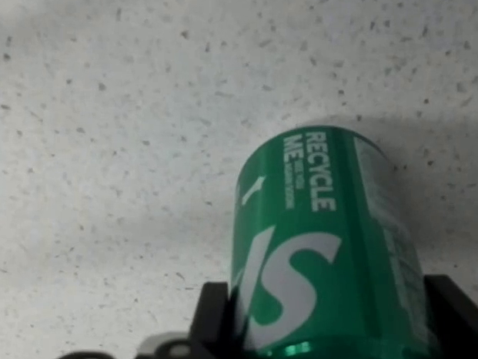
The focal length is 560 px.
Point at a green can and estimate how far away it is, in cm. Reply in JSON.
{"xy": [329, 317], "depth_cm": 12.9}
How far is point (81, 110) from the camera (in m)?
0.20
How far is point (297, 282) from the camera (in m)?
0.14
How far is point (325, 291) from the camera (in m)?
0.14
